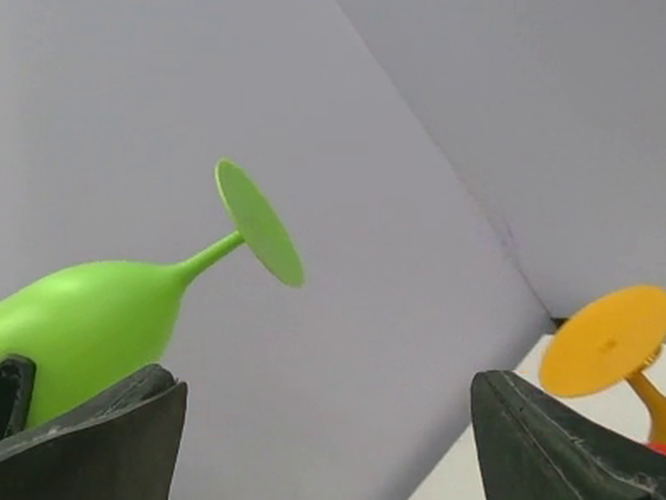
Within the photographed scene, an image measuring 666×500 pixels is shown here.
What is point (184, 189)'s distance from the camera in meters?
0.757

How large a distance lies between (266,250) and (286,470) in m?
0.568

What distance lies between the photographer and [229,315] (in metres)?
0.781

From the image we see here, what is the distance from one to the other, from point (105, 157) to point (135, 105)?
0.221ft

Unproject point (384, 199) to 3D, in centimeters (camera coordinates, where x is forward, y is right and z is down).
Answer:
(88.3, 6.8, -6.6)

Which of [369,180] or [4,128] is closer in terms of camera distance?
[4,128]

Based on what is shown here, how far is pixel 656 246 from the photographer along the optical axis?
30.08 inches

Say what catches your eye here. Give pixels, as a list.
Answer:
- held glass (89, 320)

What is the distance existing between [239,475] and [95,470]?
0.734 metres

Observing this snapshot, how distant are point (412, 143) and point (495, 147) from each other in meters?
0.115

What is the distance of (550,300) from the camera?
0.989m

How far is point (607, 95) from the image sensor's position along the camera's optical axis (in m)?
0.671

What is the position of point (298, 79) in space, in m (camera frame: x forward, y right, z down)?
(0.827, -0.042, -0.207)

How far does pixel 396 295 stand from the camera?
891 millimetres

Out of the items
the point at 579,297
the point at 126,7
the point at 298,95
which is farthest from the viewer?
the point at 579,297

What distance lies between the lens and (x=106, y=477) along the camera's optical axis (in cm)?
9.9

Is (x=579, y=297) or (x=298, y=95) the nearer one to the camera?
(x=298, y=95)

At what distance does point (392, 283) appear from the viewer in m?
0.888
